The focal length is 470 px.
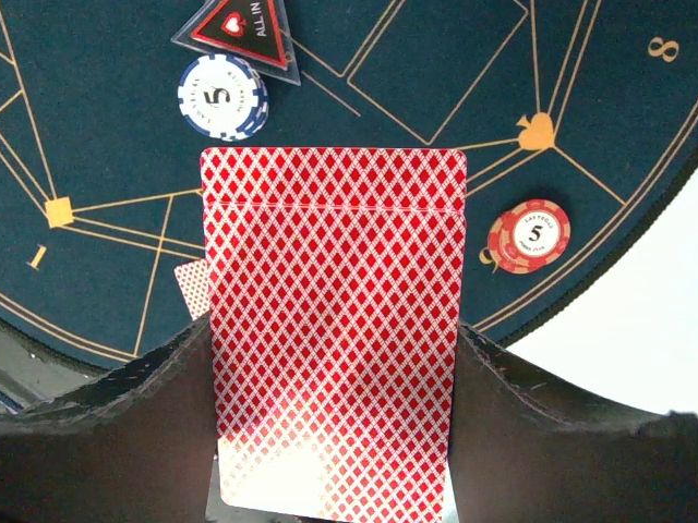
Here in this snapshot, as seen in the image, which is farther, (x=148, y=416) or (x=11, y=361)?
(x=11, y=361)

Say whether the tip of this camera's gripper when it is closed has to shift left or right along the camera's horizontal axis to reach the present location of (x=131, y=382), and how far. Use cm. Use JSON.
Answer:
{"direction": "left", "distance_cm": 3.5}

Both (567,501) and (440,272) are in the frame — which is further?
(440,272)

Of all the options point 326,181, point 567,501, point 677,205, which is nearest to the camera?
point 567,501

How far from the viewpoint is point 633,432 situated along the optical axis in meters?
0.047

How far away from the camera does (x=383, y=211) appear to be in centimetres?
10.9

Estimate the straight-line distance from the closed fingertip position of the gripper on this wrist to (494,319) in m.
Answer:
0.182

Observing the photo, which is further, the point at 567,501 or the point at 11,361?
the point at 11,361

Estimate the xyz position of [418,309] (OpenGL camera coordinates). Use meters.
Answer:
(0.016, -0.012, -0.113)

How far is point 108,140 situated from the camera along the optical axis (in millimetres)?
267

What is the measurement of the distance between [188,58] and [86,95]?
0.206 ft

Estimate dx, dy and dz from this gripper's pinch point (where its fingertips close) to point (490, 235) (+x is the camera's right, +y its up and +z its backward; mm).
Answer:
(91, 34, -137)

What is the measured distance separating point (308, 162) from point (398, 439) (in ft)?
0.239

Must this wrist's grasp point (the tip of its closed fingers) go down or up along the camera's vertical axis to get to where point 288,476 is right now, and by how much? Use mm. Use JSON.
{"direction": "down", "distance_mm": 40}

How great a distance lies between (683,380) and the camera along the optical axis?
32.2 cm

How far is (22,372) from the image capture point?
30.3 cm

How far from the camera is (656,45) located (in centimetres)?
26.5

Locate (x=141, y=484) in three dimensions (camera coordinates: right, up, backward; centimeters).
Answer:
(-3.5, -3.7, -7.7)

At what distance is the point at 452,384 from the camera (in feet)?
0.381

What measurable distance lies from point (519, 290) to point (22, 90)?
0.317m

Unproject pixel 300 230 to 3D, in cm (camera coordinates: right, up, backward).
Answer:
(-1.2, 0.7, -11.2)

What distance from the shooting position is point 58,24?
0.251 meters

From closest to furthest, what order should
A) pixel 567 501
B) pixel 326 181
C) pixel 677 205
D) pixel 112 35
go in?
1. pixel 567 501
2. pixel 326 181
3. pixel 112 35
4. pixel 677 205

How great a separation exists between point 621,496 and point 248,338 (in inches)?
3.38

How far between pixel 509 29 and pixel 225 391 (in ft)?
0.806

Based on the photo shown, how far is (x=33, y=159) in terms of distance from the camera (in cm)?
26.9
